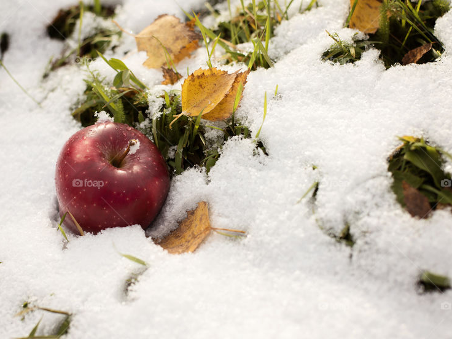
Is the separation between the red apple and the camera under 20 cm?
nope

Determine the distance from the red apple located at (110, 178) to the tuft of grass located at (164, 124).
They're about 6.8 cm apart.

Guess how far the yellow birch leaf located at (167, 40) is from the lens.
The camera is 37.8 cm from the yellow birch leaf located at (167, 40).

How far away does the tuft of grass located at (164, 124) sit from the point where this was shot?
Somewhere near 34.0 cm.

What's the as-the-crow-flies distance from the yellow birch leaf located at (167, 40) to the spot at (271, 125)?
Around 12.5 cm.

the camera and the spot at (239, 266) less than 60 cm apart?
yep

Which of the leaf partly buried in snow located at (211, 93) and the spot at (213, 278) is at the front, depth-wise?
The spot at (213, 278) is closer.

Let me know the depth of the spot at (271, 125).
The spot at (271, 125) sits about 31.2 cm away.

